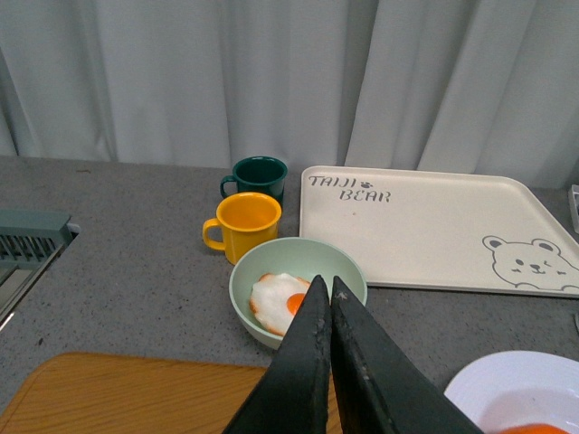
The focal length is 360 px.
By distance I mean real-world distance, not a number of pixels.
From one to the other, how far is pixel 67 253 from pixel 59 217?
0.084 meters

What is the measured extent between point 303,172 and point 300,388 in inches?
21.93

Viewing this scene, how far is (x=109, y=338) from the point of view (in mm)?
354

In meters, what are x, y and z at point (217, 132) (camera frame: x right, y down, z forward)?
(-0.119, -0.150, 0.601)

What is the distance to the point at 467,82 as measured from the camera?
520 millimetres

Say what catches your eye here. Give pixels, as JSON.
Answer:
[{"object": "orange", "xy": [536, 430]}]

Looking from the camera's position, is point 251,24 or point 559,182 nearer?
point 251,24

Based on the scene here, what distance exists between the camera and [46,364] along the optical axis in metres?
0.318

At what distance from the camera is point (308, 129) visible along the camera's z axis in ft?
1.923

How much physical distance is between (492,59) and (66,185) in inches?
26.59

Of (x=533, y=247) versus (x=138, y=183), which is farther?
(x=138, y=183)

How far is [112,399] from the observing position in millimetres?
294

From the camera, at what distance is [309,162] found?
0.625 meters

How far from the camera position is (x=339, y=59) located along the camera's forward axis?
51.5 cm

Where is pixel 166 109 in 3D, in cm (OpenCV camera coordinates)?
(-19.9, -18.2, 58.3)

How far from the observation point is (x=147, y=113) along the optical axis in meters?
0.590

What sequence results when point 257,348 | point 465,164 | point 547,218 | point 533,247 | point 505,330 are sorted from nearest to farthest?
1. point 257,348
2. point 505,330
3. point 533,247
4. point 547,218
5. point 465,164

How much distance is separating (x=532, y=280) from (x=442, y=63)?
0.325 metres
